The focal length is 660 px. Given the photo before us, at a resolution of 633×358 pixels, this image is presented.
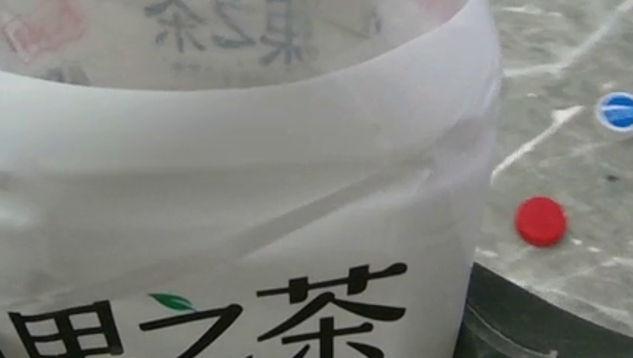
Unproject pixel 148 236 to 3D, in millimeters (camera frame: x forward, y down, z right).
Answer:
(68, 6, -18)

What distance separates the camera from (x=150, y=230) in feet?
0.22

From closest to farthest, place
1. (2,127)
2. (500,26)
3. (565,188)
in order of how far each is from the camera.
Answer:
(2,127)
(565,188)
(500,26)

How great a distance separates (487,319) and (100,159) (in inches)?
2.01

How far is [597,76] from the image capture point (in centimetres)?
48.4

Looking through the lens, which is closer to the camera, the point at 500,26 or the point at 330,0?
the point at 330,0

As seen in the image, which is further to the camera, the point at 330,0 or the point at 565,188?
the point at 565,188

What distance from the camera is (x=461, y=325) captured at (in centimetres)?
8.7

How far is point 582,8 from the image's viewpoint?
0.50 metres

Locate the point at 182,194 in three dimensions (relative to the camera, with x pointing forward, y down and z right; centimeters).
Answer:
(6.6, 0.1, -1.4)

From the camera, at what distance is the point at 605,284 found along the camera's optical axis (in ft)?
1.44

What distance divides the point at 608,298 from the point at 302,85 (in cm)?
42.1

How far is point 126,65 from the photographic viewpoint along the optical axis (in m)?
0.06

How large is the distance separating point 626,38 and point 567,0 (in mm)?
52

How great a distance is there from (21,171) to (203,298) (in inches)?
0.93

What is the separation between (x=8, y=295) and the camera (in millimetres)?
74

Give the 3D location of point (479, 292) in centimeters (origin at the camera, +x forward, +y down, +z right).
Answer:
(9.4, 1.6, 2.2)

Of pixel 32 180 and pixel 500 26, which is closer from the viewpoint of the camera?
pixel 32 180

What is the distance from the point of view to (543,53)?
0.50 meters

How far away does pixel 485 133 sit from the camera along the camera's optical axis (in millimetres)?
78

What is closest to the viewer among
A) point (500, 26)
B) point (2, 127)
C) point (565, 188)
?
point (2, 127)

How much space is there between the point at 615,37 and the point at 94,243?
50.0cm

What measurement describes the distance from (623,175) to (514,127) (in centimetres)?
7.7
